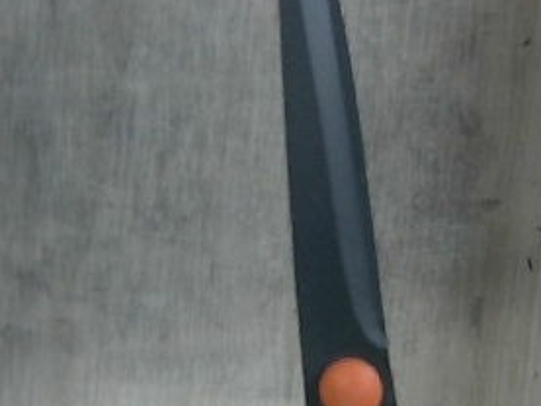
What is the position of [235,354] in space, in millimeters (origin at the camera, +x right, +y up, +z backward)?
(-9, -38, -228)

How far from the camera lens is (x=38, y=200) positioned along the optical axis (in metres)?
0.21

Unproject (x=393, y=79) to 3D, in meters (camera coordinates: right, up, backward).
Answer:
(0.031, 0.031, -0.225)

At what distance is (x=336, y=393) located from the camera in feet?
0.47

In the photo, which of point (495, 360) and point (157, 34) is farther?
point (495, 360)

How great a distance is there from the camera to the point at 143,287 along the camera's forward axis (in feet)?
0.73

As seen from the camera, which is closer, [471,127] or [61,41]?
[61,41]

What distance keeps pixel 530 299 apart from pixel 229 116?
9.6 cm

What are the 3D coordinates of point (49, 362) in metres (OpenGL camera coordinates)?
(-0.053, -0.039, -0.220)

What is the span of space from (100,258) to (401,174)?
0.254 feet

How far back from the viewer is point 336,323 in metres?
0.14

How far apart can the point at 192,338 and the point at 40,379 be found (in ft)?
0.12

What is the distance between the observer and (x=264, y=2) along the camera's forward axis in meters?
0.21

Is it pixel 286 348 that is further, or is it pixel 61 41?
pixel 286 348

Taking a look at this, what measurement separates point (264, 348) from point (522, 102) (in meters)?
0.09

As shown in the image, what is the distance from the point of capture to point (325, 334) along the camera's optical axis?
14.3 cm

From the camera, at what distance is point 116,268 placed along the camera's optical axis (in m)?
0.22

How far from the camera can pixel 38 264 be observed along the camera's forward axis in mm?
216

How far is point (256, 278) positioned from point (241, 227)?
1.4cm

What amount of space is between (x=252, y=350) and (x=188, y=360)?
1.6 centimetres

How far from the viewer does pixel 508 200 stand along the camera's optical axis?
0.775 ft
